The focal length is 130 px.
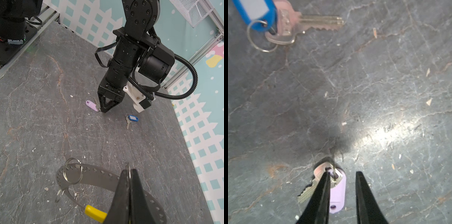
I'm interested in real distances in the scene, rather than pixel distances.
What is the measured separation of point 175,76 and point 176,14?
1.112 ft

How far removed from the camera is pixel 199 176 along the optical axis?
0.522 m

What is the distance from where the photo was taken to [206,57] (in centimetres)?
64.7

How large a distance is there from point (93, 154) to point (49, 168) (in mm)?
96

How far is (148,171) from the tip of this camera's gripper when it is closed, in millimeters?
332

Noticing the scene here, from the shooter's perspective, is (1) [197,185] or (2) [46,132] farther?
(1) [197,185]

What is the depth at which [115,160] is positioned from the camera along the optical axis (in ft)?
1.156

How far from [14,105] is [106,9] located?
53.9cm

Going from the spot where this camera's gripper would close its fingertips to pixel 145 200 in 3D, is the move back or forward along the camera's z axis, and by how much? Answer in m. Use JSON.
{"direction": "back", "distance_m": 0.030}

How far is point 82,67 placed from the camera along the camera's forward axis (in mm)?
487

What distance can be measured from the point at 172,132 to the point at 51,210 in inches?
20.11

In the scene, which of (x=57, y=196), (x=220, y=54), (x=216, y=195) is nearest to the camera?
(x=57, y=196)

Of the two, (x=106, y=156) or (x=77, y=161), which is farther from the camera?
(x=106, y=156)

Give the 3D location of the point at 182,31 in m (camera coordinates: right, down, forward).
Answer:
(0.373, -0.402, 0.609)

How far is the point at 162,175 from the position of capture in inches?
15.95

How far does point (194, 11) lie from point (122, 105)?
48.8 cm

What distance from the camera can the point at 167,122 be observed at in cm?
59.2

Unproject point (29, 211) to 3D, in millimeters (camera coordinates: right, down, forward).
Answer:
(-132, 152, 232)

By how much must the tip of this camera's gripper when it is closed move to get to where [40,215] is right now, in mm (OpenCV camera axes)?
(-130, 115, 141)

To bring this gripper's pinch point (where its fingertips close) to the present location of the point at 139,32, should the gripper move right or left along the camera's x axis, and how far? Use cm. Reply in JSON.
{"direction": "right", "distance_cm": 3.9}

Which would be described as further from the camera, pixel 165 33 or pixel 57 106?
pixel 165 33

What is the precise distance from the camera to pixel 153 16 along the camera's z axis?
0.680 feet

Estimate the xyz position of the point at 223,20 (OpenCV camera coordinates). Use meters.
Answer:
(0.570, -0.439, 0.549)

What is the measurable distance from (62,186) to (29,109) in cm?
17.5

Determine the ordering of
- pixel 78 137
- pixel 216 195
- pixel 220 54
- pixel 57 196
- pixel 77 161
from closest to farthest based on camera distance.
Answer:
pixel 57 196 → pixel 77 161 → pixel 78 137 → pixel 216 195 → pixel 220 54

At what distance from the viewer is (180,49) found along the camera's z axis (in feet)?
2.217

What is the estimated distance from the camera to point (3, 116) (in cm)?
28.6
